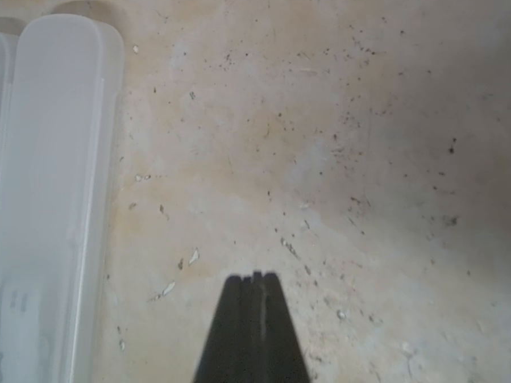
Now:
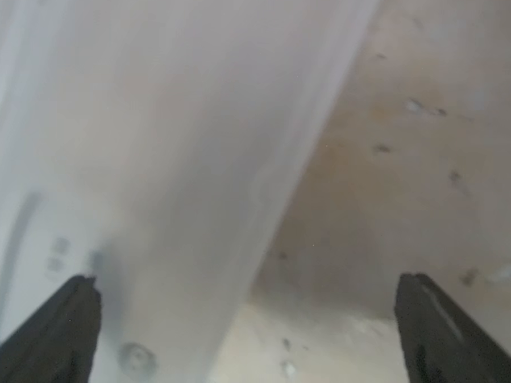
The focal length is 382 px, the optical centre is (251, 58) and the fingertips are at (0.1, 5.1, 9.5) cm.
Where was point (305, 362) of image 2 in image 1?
[127, 338]
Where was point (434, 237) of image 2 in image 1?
[162, 245]
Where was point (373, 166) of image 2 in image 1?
[131, 215]
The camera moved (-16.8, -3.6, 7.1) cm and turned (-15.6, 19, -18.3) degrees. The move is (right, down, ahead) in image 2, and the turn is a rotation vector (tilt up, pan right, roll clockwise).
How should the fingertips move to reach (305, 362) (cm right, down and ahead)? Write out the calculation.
Same point in image 1: (127, 338)
Lens distortion: small
With the camera's turn undone = (127, 338) rotated by (15.6, -19, 18.3) degrees = (-80, 169)
Shift in x = -80 − 305 = -385 px
Pixels from centre = -80 − 251 = -331 px
Depth = (focal length × move right − pixels from centre × move ahead) ÷ shift = (382 × (-16.8) − (-331) × 7.1) ÷ (-385) = (-6417.6 − (-2350.1)) ÷ (-385) = -4067.5 ÷ (-385) = 10.6 cm
Right of the camera ≈ 1.5 cm
Down from the camera ≈ 7.9 cm
From the fingertips = (right, down, depth) − fingertips = (1.5, 7.9, 10.6) − (0.1, 5.1, 9.5) = (1.4, 2.8, 1.1) cm
Between the fingers? no
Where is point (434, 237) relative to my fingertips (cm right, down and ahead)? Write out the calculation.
Same point in image 1: (162, 245)
Lens distortion: small
With the camera's turn undone = (162, 245) rotated by (15.6, -19, 18.3) degrees = (-18, 89)
Shift in x = -18 − 434 = -452 px
Pixels from centre = -18 − 251 = -269 px
Depth = (focal length × move right − pixels from centre × move ahead) ÷ shift = (382 × (-16.8) − (-269) × 7.1) ÷ (-452) = (-6417.6 − (-1909.9)) ÷ (-452) = -4507.7 ÷ (-452) = 10.0 cm
Right of the camera ≈ 4.8 cm
Down from the camera ≈ 4.3 cm
From the fingertips = (right, down, depth) − fingertips = (4.8, 4.3, 10.0) − (0.1, 5.1, 9.5) = (4.7, -0.8, 0.5) cm
Between the fingers? maybe
